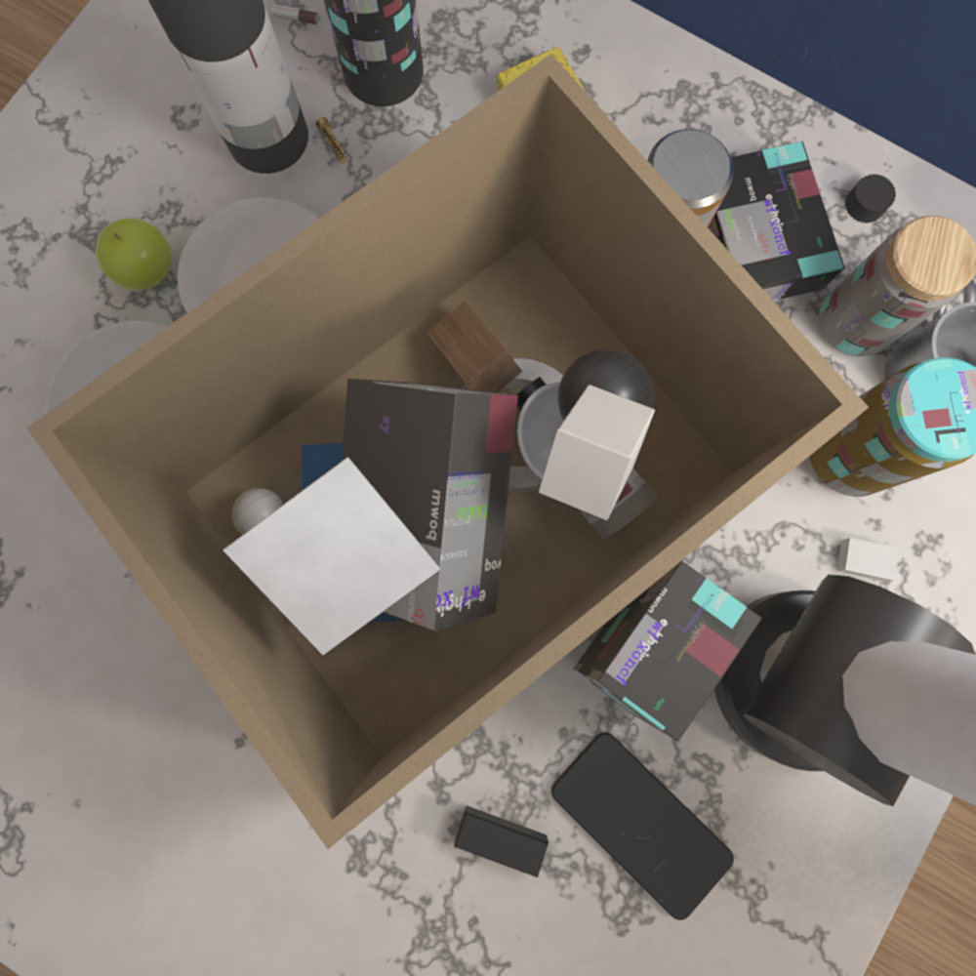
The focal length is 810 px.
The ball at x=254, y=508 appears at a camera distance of 64.8 cm.
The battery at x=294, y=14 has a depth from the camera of 76.4 cm.
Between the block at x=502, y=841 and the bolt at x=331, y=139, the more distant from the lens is the bolt.
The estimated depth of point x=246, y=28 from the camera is 58.6 cm.
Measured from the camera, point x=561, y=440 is 48.3 cm away.
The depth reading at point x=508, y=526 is 68.9 cm.
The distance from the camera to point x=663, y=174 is 61.5 cm.
